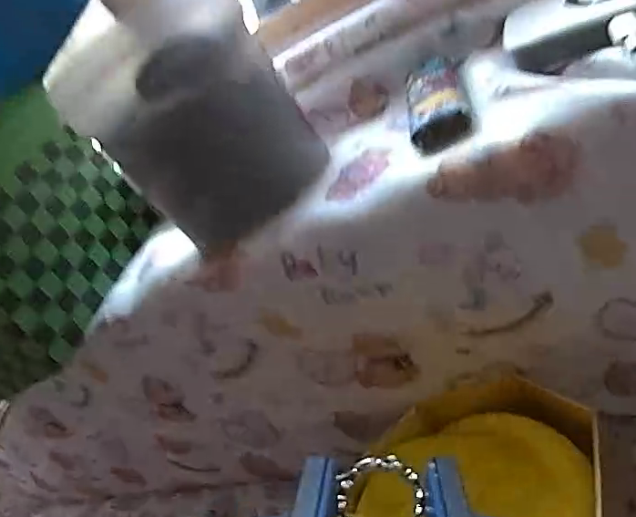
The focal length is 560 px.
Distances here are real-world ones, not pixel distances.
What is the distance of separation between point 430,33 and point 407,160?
9.4cm

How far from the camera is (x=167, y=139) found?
21.5 centimetres

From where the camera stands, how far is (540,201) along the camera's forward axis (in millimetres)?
164

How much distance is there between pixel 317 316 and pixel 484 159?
3.64 inches

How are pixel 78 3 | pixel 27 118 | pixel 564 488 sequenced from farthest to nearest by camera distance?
pixel 27 118
pixel 78 3
pixel 564 488

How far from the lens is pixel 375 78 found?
0.265 metres

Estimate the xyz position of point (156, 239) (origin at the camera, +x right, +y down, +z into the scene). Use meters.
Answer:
(-0.097, -0.013, 0.324)

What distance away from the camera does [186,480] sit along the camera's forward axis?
1.159 feet

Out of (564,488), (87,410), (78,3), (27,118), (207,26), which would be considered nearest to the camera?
(564,488)

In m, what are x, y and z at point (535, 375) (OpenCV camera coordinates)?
(0.090, 0.047, 0.214)

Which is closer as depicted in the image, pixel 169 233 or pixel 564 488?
pixel 564 488

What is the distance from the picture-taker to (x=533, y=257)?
17.4cm

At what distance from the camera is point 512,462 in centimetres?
20.5

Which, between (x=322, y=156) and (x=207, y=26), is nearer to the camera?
(x=207, y=26)

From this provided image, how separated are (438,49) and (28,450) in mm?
418

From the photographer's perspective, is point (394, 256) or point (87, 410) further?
point (87, 410)

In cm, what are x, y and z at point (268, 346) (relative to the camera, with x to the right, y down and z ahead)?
(-2.2, 3.9, 24.5)

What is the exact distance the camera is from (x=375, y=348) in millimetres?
228

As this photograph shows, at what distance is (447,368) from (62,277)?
208 millimetres

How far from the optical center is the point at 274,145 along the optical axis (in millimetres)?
225

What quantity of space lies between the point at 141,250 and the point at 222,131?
142 mm

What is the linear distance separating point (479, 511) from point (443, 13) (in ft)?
0.732

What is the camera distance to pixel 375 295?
0.662 feet
